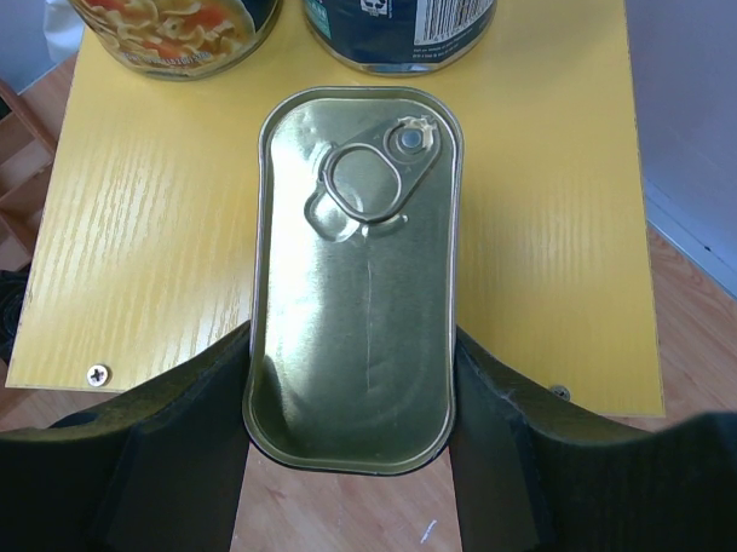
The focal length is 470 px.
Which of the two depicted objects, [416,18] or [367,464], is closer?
[367,464]

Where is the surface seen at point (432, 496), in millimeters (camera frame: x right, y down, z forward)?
(65, 225, 479)

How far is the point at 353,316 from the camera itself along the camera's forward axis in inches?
4.66

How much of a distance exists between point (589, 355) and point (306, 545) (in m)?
0.418

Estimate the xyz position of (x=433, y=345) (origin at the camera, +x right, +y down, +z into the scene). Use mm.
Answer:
(16, 17, 117)

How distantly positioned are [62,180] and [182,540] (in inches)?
6.50

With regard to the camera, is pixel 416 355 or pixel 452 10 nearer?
pixel 416 355

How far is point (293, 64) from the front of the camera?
200 millimetres

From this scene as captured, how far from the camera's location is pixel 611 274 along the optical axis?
0.563 feet

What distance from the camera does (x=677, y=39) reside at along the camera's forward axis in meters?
0.392

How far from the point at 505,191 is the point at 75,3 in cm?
17.1

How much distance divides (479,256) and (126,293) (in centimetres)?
13.5

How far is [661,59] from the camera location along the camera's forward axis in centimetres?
41.7

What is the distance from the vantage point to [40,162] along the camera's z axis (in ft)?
1.878

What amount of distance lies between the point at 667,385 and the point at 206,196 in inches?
20.05

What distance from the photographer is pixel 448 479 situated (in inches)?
18.97

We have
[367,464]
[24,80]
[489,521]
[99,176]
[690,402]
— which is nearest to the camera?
[489,521]

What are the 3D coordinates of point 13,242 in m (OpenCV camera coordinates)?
(-0.411, -0.039, 0.543)

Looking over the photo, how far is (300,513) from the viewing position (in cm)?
48.1

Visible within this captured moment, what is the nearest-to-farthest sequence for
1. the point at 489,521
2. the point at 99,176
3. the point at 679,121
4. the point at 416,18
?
1. the point at 489,521
2. the point at 416,18
3. the point at 99,176
4. the point at 679,121

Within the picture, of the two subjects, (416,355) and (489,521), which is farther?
(416,355)

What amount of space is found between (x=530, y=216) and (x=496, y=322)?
43mm

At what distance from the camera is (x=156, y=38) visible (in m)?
0.174
